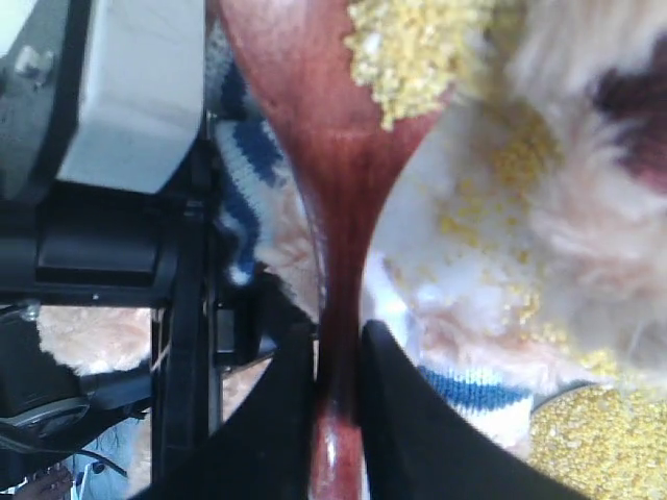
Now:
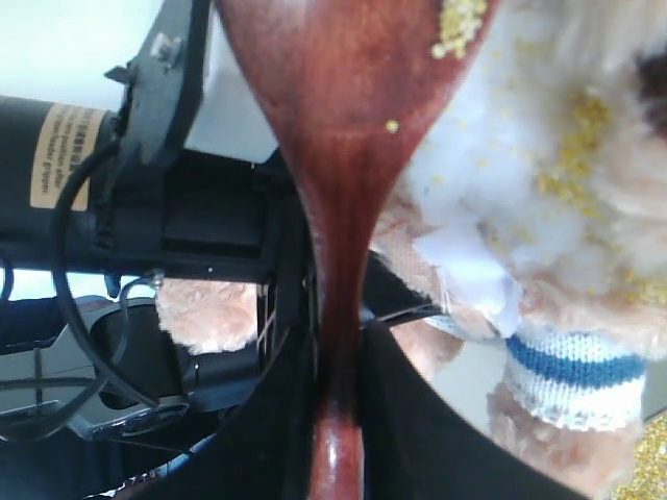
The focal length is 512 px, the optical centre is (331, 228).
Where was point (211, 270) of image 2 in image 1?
[96, 297]
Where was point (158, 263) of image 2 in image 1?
[33, 293]
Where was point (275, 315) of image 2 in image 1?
[170, 345]
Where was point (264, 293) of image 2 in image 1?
[158, 318]
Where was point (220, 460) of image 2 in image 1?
on the gripper
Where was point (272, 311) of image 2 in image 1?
[167, 342]
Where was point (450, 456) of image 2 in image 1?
on the gripper
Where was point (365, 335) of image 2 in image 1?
on the gripper
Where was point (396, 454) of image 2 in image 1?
on the gripper
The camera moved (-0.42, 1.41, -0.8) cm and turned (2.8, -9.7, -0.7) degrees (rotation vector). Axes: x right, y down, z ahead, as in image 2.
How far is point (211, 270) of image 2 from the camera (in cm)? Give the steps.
Match in image 1: (96, 297)
Lens distortion: small
Corrected for the turn = (96, 297) rotated by (-2.8, 9.7, 0.7) degrees = (192, 316)
Parallax in y = 316 - 270 = 46 px
Pixels from centre = 316 - 228 = 88 px
Depth = (focal length · move down - pixels from centre · move ahead) / parallax = (512 · 1.41 - 88 · (-0.8)) / 46 = (721.92 - (-70.4)) / 46 = 792.32 / 46 = 17.2 cm
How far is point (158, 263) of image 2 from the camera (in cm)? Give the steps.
Match in image 1: (33, 293)
Lens distortion: small
Corrected for the turn = (33, 293) rotated by (-2.8, 9.7, 0.7) degrees = (137, 310)
Parallax in y = 310 - 263 = 47 px
Pixels from centre = 310 - 228 = 82 px
Depth = (focal length · move down - pixels from centre · move ahead) / parallax = (512 · 1.41 - 82 · (-0.8)) / 47 = (721.92 - (-65.6)) / 47 = 787.52 / 47 = 16.8 cm
